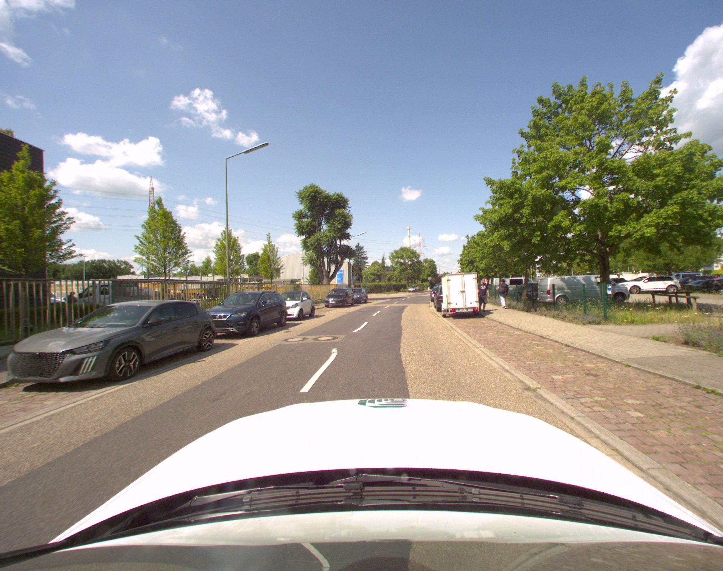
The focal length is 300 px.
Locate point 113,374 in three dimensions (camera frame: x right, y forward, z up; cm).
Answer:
(-446, 573, -160)

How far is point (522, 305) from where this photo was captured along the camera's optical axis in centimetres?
1486

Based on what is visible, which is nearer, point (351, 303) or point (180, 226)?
point (180, 226)

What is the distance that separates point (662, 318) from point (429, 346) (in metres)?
8.55

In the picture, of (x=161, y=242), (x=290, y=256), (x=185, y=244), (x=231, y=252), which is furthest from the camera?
(x=290, y=256)

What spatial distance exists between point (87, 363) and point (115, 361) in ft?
1.48

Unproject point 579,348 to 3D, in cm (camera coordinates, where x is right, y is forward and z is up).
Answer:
(482, 638, -137)

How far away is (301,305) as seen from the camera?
16.2 m

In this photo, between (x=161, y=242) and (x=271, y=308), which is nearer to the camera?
(x=271, y=308)

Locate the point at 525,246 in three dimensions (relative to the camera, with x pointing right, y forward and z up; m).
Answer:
(7.80, 13.86, 1.80)

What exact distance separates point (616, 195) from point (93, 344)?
1477 centimetres

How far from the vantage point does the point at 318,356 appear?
6.86 m

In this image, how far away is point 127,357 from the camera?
6061mm

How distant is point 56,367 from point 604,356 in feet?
32.3

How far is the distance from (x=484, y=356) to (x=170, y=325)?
23.6 ft

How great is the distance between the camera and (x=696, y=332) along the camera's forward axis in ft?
19.6

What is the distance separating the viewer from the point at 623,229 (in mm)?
9728

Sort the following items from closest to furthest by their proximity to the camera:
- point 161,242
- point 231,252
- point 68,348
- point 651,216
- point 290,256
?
point 68,348 → point 651,216 → point 161,242 → point 231,252 → point 290,256

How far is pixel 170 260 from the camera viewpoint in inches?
559

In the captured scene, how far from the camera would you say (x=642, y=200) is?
960 cm

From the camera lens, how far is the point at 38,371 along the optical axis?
5338mm

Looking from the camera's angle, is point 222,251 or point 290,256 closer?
point 222,251

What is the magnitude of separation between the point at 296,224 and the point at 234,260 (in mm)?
17842
